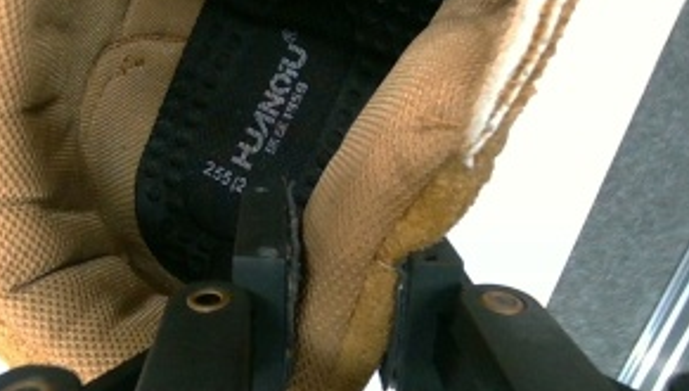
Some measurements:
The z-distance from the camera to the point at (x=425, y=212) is 7.9cm.
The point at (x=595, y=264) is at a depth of 98.5cm.
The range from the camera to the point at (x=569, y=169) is 23.4cm.
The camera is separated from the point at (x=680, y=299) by 102.8cm.
